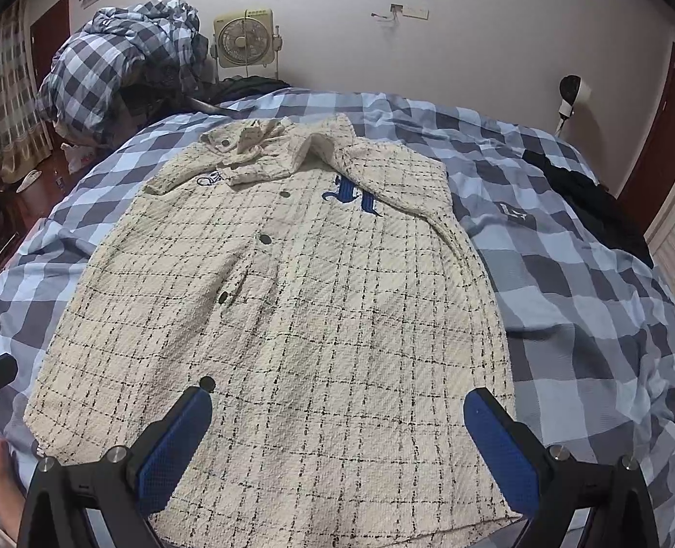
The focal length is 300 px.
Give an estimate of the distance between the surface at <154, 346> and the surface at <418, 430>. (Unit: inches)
10.1 in

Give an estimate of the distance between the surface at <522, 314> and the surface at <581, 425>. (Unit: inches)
6.1 in

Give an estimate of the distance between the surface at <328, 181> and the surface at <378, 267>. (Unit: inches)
7.3 in

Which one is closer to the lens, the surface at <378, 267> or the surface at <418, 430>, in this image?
the surface at <418, 430>

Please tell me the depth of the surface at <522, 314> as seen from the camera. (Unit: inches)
12.0 in

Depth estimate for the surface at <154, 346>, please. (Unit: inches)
9.8 in

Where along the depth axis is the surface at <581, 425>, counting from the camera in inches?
8.6 in

